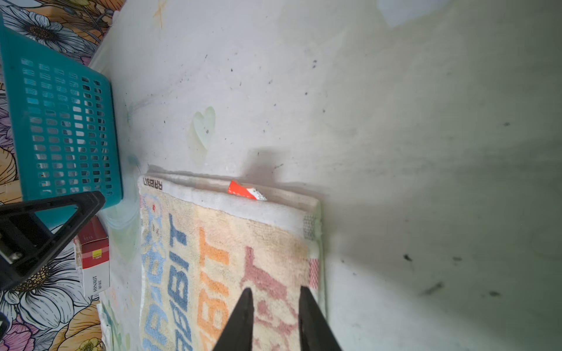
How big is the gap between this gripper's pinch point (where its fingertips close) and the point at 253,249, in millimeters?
46

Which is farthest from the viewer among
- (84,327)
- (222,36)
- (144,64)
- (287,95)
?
(84,327)

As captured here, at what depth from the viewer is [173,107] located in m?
0.202

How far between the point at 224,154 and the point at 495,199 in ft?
0.497

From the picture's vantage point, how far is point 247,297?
0.083 metres

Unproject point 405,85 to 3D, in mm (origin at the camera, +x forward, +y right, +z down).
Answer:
(83, 55, -39)

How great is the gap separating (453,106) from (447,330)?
0.085 meters

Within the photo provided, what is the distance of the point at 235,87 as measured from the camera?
14.4cm

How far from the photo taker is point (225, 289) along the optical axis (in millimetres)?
160

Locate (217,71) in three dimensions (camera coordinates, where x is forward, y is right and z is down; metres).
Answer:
(0.155, -0.046, -0.085)

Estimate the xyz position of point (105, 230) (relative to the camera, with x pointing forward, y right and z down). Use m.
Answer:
(0.435, -0.375, 0.090)

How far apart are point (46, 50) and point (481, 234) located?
44.6 centimetres

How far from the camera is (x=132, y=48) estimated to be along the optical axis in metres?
0.252

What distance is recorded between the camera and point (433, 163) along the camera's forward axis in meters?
0.079

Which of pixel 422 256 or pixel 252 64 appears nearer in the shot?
pixel 422 256

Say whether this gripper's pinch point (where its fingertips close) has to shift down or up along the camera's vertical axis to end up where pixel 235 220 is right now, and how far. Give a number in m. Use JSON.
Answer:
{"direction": "up", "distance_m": 0.027}

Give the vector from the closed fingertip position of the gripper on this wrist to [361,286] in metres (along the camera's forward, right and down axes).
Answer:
(0.007, 0.046, -0.002)

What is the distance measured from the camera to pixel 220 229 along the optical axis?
15.8cm

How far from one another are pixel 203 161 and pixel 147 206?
0.134 metres

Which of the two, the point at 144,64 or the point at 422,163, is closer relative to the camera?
the point at 422,163

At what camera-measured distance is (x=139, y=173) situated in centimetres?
27.8

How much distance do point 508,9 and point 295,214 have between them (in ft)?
0.354

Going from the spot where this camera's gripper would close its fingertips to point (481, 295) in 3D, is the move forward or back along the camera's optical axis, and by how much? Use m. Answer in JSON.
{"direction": "back", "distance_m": 0.020}

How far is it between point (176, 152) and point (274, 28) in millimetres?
146

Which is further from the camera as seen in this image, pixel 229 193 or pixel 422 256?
pixel 229 193

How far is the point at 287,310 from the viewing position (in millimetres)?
124

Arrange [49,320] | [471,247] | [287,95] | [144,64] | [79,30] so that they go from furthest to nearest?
[49,320] > [79,30] > [144,64] > [287,95] > [471,247]
